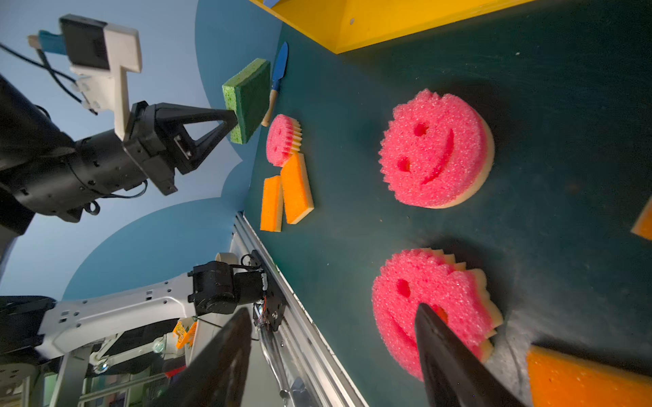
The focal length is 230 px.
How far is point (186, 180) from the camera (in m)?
0.68
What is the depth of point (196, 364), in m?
0.07
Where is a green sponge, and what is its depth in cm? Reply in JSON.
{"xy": [245, 89], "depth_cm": 26.4}
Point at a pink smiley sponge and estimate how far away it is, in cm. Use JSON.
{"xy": [284, 136], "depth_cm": 46.7}
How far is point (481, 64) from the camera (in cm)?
21.9
